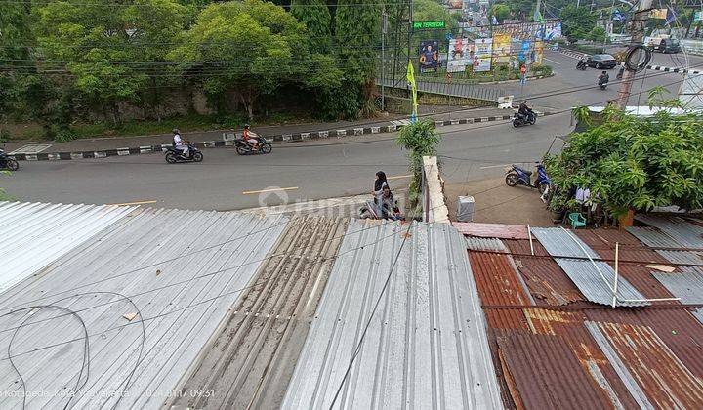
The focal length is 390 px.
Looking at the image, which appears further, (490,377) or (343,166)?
(343,166)

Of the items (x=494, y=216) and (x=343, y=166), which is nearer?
(x=494, y=216)

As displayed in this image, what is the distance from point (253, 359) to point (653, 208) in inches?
219

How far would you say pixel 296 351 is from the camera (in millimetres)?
2760

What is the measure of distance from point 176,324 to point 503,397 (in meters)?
2.41

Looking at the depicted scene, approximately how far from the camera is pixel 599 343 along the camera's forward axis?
3.15 meters

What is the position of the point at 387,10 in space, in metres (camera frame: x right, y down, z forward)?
(1.89, -10.35, 20.94)

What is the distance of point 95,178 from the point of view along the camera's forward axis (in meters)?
13.2

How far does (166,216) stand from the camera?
190 inches

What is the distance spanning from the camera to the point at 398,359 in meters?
2.69

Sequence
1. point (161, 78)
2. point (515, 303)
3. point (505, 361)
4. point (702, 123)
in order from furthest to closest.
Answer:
1. point (161, 78)
2. point (702, 123)
3. point (515, 303)
4. point (505, 361)

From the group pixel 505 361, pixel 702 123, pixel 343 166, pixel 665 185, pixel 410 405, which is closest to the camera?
pixel 410 405

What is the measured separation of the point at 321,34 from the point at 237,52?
14.0 ft

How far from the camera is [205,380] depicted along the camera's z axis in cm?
255

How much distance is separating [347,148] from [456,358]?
45.1 ft

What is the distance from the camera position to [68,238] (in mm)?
4297

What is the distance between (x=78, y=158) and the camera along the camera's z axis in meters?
15.6

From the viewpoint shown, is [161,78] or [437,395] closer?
[437,395]

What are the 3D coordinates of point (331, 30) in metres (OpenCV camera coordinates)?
(-0.91, -7.96, 17.98)

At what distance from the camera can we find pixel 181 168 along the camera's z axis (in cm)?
1387

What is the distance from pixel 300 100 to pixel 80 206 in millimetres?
16092

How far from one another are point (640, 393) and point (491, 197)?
8.12 metres

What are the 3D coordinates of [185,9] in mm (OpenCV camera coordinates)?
(-6912, -8128, 16359)
